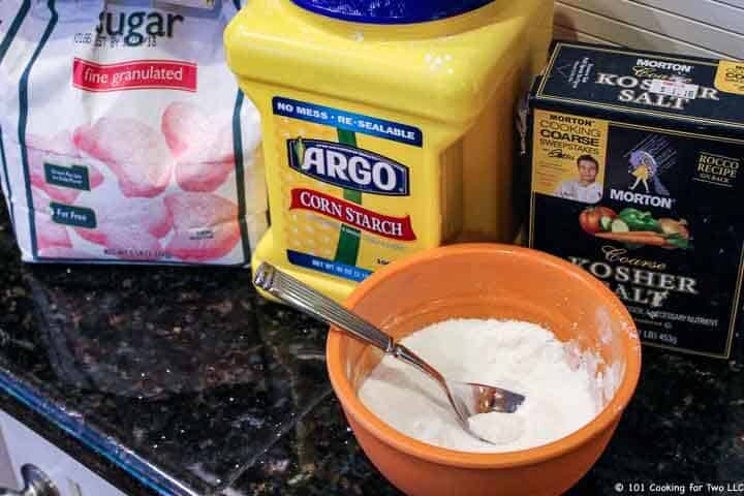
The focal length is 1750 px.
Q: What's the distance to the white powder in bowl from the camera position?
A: around 0.811 m
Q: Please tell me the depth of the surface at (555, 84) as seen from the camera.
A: around 0.790 m
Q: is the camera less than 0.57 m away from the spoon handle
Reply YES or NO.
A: NO
